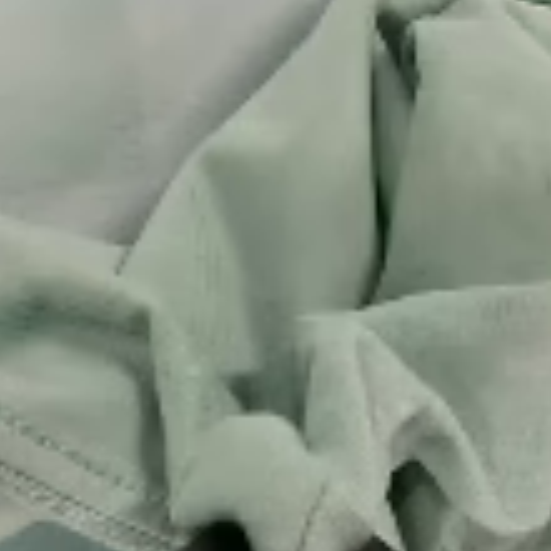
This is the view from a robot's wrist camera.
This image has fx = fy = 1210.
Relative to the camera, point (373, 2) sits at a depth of 231 mm.
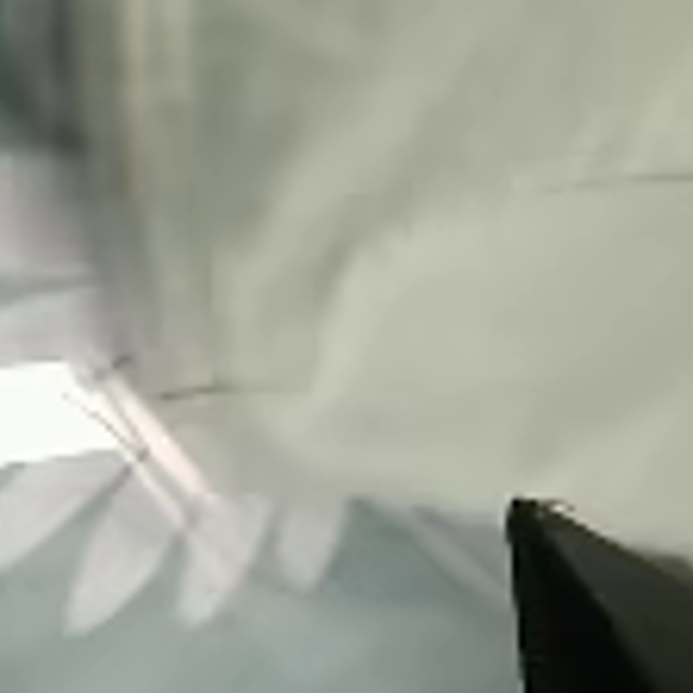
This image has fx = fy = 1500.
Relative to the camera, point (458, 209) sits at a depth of 211 mm.
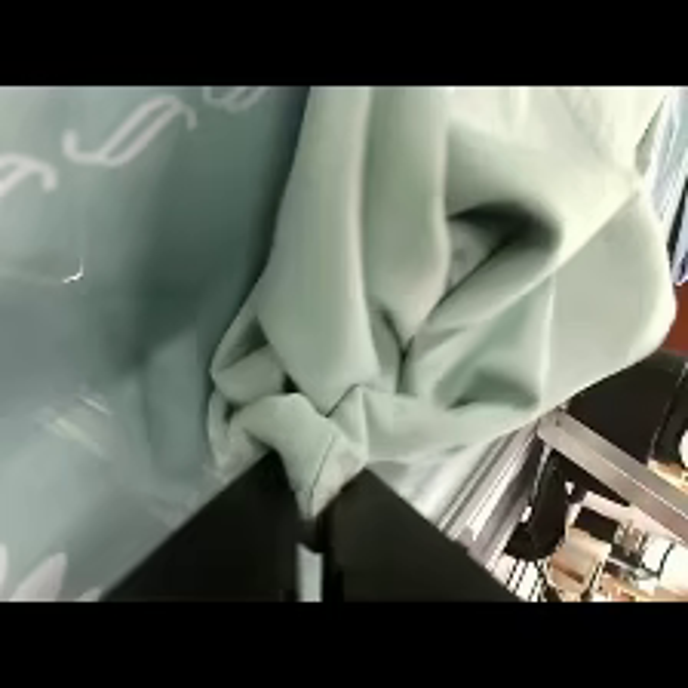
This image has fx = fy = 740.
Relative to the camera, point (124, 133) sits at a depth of 137 mm.
